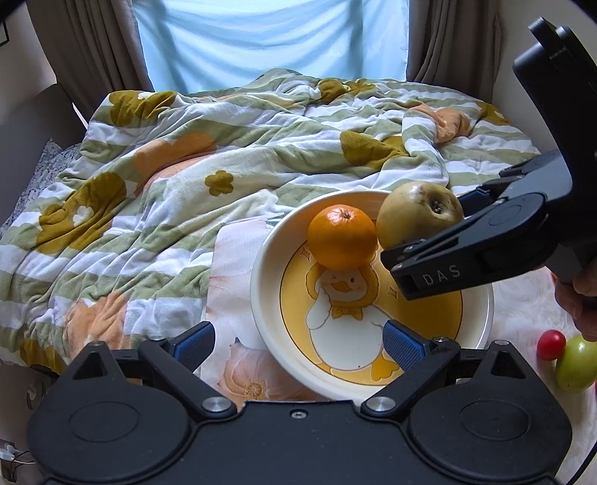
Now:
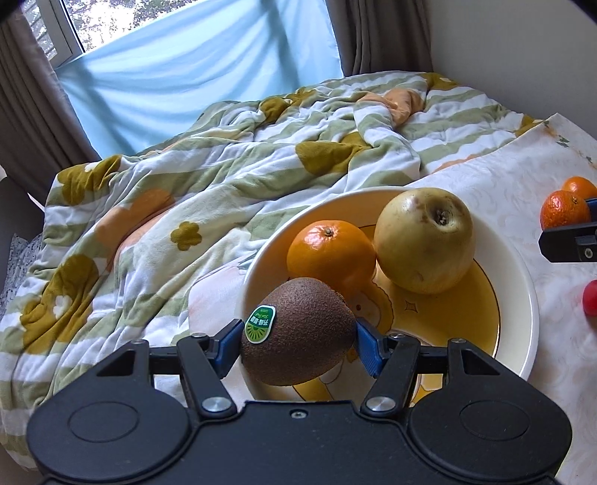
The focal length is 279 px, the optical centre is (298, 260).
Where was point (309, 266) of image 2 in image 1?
[324, 236]
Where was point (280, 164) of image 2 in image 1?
[323, 144]
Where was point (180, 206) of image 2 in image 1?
[220, 155]
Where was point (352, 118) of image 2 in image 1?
[400, 122]
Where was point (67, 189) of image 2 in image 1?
[115, 110]
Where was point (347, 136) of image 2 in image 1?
[390, 137]
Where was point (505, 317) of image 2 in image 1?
[464, 326]
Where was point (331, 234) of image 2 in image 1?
[348, 217]
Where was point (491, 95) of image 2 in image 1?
[537, 144]
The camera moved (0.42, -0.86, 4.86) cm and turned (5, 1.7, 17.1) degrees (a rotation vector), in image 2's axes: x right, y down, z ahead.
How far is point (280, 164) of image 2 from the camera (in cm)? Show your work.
In image 1: (323, 144)
Lens distortion: too large to triangulate
Estimated depth ≈ 58.4 cm
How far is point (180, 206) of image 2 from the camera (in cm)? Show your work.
In image 1: (220, 155)
Lens distortion: too large to triangulate
Estimated depth ≈ 57.1 cm
